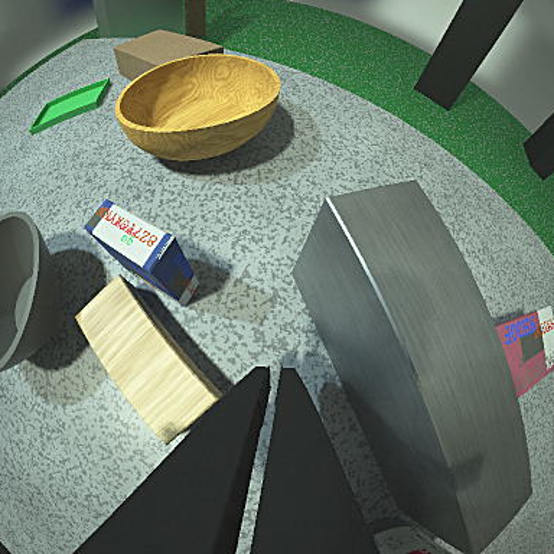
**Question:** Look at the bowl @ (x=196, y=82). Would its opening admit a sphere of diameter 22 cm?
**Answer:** no

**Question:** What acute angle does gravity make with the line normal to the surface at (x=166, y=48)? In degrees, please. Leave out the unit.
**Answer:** 0

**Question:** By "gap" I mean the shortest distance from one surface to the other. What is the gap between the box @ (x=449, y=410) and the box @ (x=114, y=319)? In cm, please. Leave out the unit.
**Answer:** 6

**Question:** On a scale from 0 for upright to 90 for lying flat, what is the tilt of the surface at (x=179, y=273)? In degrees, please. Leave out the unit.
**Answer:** 0

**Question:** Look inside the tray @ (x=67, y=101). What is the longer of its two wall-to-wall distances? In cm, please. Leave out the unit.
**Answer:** 10

